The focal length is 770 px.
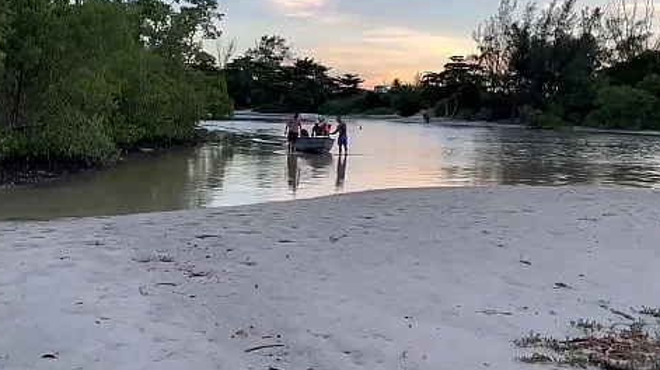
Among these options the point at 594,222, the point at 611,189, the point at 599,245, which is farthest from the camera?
the point at 611,189

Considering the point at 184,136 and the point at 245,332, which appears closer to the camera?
the point at 245,332

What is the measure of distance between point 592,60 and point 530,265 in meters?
67.9

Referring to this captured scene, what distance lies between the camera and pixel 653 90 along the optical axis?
52724mm

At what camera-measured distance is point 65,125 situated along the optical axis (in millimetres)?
20413

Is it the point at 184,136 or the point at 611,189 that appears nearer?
the point at 611,189

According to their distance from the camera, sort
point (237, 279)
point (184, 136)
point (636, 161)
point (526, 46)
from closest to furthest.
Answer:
point (237, 279) < point (636, 161) < point (184, 136) < point (526, 46)

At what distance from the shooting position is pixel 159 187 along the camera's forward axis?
57.2 feet

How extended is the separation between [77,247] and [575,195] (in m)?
10.2

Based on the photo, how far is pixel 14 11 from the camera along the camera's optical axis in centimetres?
1857

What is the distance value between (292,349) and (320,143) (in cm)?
2231

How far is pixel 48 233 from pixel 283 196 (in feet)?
21.9

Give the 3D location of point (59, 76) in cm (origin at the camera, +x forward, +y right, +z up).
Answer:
(2057, -729, 293)

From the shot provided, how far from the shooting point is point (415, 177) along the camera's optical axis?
66.7 ft

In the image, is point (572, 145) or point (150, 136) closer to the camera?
point (150, 136)

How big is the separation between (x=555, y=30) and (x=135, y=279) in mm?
73135

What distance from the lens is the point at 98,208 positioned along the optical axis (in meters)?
13.6

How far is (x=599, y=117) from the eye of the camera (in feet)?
195

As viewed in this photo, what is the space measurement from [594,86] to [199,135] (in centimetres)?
3878

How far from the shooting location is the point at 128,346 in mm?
4710

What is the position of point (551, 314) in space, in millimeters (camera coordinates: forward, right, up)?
(5783, 1644, -962)

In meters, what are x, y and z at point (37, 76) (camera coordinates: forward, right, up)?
(20.44, -7.85, 2.91)

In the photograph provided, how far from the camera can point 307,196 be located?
50.4ft
